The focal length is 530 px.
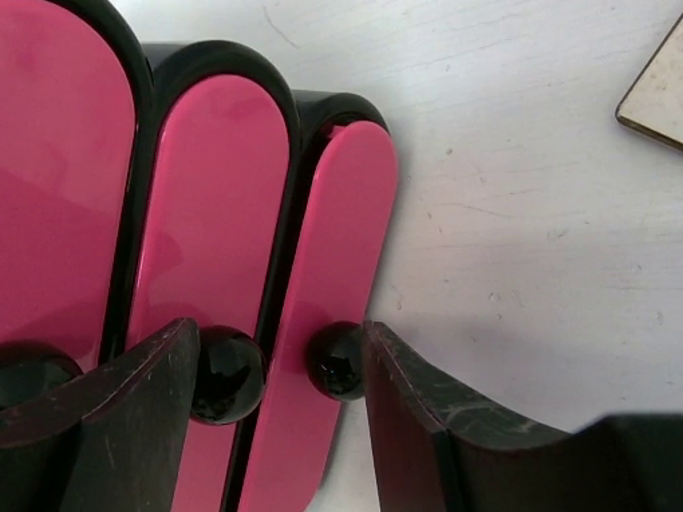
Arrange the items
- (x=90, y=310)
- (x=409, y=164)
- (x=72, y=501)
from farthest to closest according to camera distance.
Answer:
(x=409, y=164), (x=90, y=310), (x=72, y=501)

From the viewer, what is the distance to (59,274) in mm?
126

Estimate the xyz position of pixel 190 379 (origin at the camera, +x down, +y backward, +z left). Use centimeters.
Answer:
(3.3, -13.7, 4.0)

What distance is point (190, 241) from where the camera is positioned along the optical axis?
0.156m

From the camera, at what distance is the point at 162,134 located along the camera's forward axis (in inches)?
5.55

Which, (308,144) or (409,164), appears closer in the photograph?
(308,144)

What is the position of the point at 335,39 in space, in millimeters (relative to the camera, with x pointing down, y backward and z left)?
(-105, -259, 3)

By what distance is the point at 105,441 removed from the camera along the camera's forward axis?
0.253 ft

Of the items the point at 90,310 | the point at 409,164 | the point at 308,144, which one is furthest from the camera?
the point at 409,164

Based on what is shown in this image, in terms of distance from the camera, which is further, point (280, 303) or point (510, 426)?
point (280, 303)

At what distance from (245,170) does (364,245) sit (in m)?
0.069

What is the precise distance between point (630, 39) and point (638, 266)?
0.244ft

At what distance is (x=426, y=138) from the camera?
0.742 feet

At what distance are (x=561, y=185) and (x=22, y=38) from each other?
6.70 inches

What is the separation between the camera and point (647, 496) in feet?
0.108

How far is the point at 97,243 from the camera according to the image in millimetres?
131

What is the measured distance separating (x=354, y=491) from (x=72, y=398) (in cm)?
18.6

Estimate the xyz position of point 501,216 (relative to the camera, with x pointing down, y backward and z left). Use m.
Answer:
(-0.015, -0.205, -0.060)

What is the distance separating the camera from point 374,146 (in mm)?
205

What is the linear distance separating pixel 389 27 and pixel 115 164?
156 mm

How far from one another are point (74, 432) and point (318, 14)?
0.811ft

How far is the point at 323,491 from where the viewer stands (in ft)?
0.827

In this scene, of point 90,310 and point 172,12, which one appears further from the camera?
point 172,12
